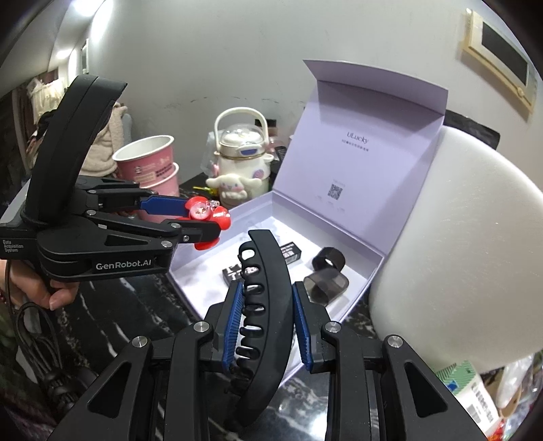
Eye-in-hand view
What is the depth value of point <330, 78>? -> 269 millimetres.
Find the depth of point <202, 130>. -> 673 millimetres.
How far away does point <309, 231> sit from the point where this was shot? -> 342 millimetres.
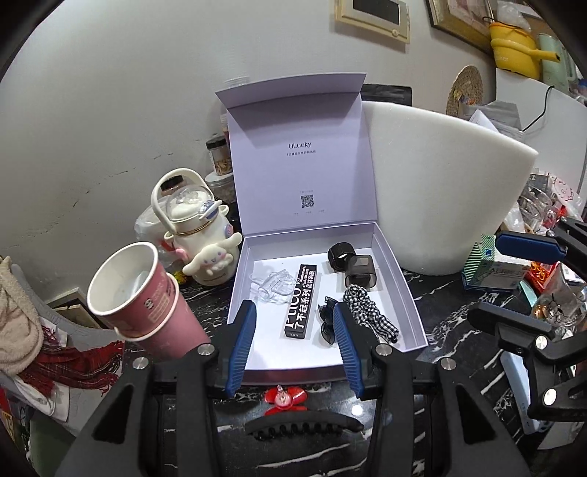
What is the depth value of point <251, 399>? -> 225 millimetres.
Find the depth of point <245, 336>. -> 95 millimetres.
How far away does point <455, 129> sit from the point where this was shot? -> 182 millimetres.
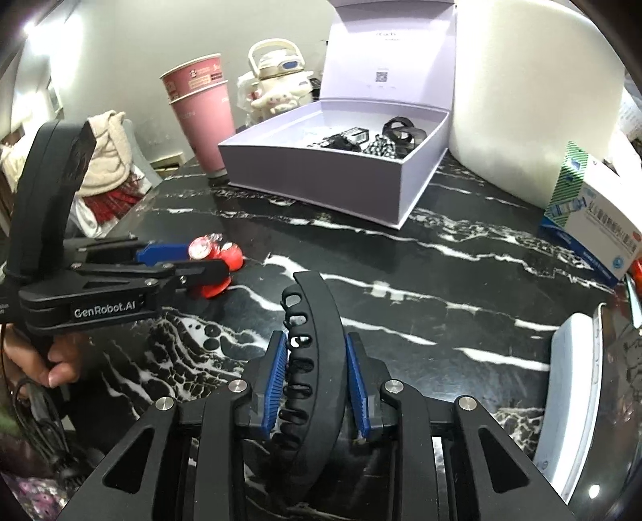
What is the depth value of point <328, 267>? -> 175 millimetres.
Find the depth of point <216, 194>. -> 282 millimetres.
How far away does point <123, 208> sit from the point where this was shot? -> 690 millimetres.
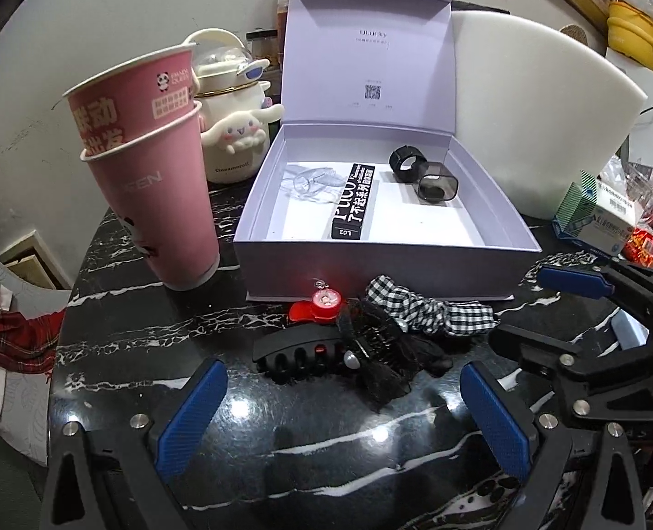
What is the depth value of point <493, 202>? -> 237 millimetres.
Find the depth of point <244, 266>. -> 182 millimetres.
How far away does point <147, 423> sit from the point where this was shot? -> 63 millimetres.
